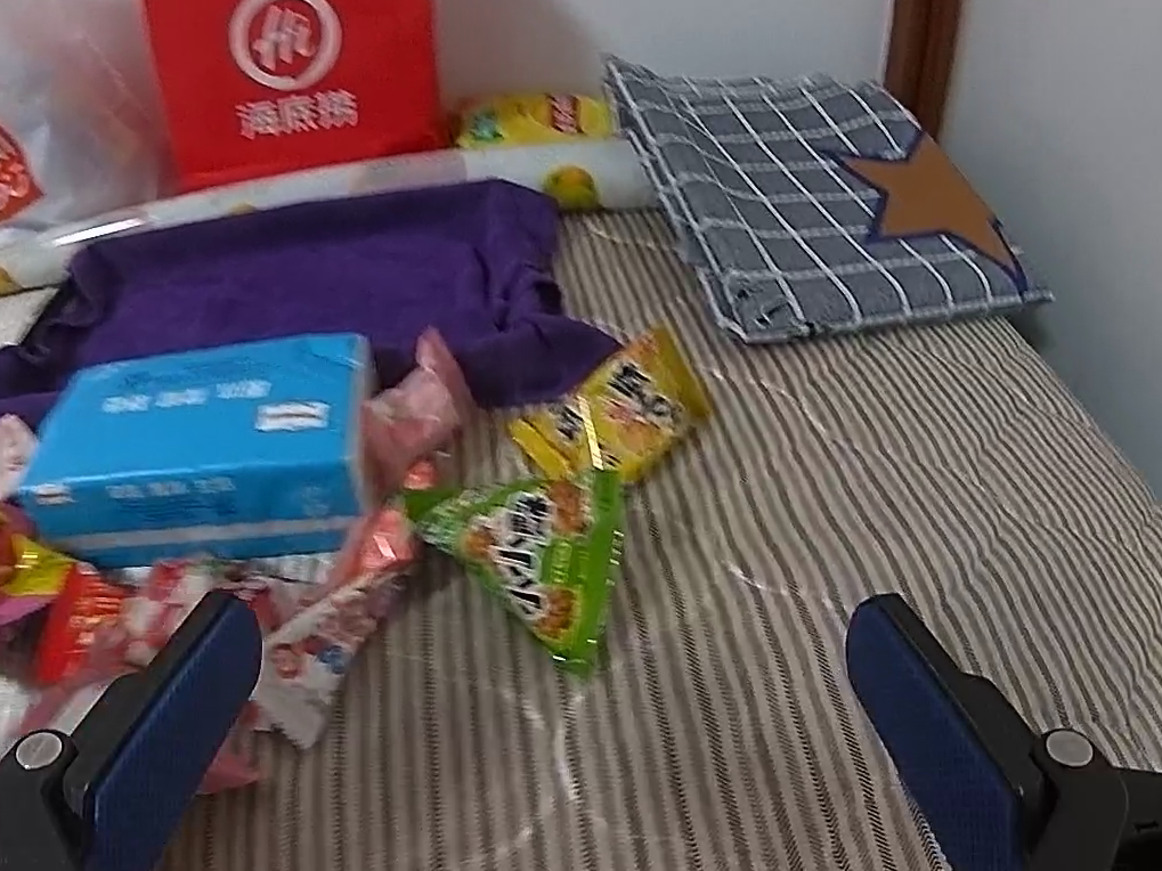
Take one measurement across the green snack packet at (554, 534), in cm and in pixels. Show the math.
Physical size ≈ 5.8 cm
Endpoints: (500, 596), (611, 471)
Size in pixels = sqrt((611 - 500)^2 + (596 - 471)^2) = 167 px
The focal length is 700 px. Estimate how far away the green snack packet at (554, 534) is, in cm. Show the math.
Distance = focal length * physical size / size in pixels = 700 * 5.8 / 167 = 24.3 cm
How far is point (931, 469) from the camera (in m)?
0.314
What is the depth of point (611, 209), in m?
0.523
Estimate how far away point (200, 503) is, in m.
0.249
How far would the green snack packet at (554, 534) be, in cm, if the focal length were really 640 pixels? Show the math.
Distance = focal length * physical size / size in pixels = 640 * 5.8 / 167 = 22.2 cm
